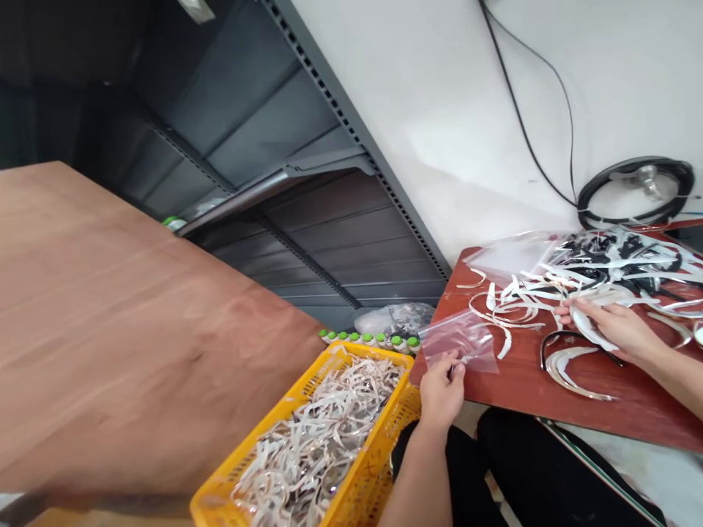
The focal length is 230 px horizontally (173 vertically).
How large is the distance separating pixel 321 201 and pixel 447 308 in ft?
2.16

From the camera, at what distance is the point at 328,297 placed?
149.7 centimetres

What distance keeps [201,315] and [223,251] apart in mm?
1234

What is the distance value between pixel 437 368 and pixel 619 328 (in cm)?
27.4

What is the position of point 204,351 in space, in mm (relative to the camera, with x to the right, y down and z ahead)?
(-512, 424, 1001)

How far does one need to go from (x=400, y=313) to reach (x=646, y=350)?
3.101 ft

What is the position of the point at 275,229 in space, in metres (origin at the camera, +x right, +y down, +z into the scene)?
(-0.341, -0.216, 1.223)

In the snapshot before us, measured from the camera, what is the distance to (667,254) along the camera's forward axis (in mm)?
327

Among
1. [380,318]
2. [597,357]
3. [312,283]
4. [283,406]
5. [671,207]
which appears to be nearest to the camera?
[597,357]

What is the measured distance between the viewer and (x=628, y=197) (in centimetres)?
40.8

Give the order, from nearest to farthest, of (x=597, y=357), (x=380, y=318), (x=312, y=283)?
1. (x=597, y=357)
2. (x=380, y=318)
3. (x=312, y=283)

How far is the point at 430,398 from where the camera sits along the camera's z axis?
0.33m

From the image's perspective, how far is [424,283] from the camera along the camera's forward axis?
3.427 ft

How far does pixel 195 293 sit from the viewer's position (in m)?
0.99

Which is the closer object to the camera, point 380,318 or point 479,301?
point 479,301

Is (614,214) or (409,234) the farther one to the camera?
(409,234)

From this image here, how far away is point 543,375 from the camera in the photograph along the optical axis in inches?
11.98

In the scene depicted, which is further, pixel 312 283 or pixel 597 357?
pixel 312 283

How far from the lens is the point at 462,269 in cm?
65.4

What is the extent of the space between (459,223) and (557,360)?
57.5cm

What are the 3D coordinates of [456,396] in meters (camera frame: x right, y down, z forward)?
(0.157, 0.270, 0.324)

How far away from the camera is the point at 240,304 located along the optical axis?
3.518 ft

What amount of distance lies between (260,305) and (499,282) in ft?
3.16
